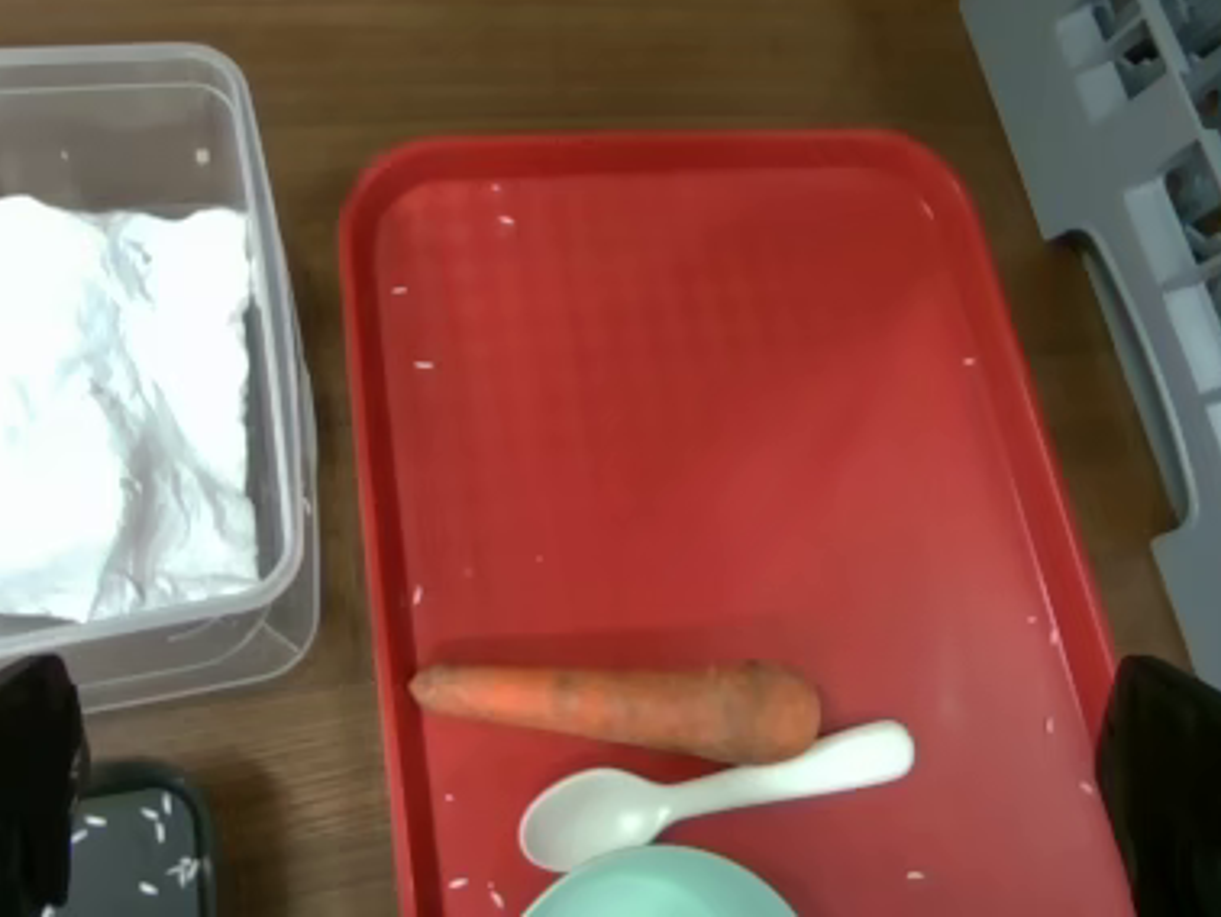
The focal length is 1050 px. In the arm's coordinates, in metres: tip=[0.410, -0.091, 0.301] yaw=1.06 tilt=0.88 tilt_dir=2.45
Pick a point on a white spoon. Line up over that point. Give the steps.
White spoon: at (602, 815)
Spot straight below the gripper: (412, 766)
Gap right in the picture ≈ 0.067 m
Gap up in the picture ≈ -0.015 m
Picture right, in the arm's axes = (cos(yaw), sin(yaw)) = (cos(1.06), sin(1.06)) = (0.489, 0.872)
Picture up, in the arm's axes = (-sin(yaw), cos(yaw)) = (-0.872, 0.489)
Move = gap right × picture right + gap up × picture up = 0.067 × (0.489, 0.872) + (-0.015) × (-0.872, 0.489) = (0.046, 0.051) m
Target = tip + move = (0.410, -0.091) + (0.046, 0.051) = (0.456, -0.040) m
Length of the move = √(0.046² + 0.051²) = 0.069 m
Lined up before moving (within 0.02 m)? 0.069 ≥ 0.02, so no
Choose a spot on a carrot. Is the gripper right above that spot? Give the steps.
Carrot: at (721, 711)
Spot straight below the gripper: (412, 766)
Gap right in the picture ≈ 0.105 m
Gap up in the picture ≈ 0.019 m
Picture right, in the arm's axes = (cos(yaw), sin(yaw)) = (cos(1.06), sin(1.06)) = (0.489, 0.872)
Picture up, in the arm's axes = (-sin(yaw), cos(yaw)) = (-0.872, 0.489)
Move = gap right × picture right + gap up × picture up = 0.105 × (0.489, 0.872) + 0.019 × (-0.872, 0.489) = (0.035, 0.101) m
Target = tip + move = (0.410, -0.091) + (0.035, 0.101) = (0.445, 0.010) m
Length of the move = √(0.035² + 0.101²) = 0.107 m
Lined up (within 0.02 m)? 0.107 ≥ 0.02, so no
